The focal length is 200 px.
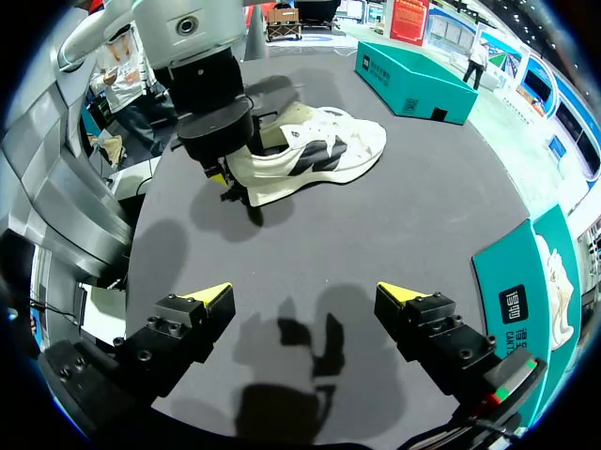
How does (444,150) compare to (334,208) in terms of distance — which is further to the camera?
(444,150)

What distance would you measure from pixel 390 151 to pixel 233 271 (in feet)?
1.211

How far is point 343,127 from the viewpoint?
27.4 centimetres

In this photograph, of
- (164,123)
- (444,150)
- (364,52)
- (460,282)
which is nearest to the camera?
(460,282)

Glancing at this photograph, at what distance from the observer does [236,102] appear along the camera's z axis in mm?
149

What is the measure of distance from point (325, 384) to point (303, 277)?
5.98 inches

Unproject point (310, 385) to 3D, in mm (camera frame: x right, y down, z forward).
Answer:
(7, 213, 180)

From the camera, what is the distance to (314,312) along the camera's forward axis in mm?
232

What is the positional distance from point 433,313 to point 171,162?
19.92 inches

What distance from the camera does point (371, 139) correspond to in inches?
12.19

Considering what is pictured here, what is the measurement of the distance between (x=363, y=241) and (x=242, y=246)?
17.7 cm

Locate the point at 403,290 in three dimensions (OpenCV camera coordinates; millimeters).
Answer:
(57, 43, 100)

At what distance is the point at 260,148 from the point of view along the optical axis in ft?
0.910

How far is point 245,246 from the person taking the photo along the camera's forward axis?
10.97 inches

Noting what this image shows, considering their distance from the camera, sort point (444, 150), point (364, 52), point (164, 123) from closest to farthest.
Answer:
point (444, 150) < point (364, 52) < point (164, 123)

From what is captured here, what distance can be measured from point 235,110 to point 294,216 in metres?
0.188

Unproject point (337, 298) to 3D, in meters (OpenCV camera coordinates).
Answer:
(0.043, 0.108, 0.240)

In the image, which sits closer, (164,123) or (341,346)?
(341,346)

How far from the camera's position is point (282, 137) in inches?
11.86

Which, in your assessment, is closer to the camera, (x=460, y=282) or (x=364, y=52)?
(x=460, y=282)

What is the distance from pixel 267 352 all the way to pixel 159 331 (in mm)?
200

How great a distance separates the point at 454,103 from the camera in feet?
1.276

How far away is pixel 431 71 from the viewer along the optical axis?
50.8cm
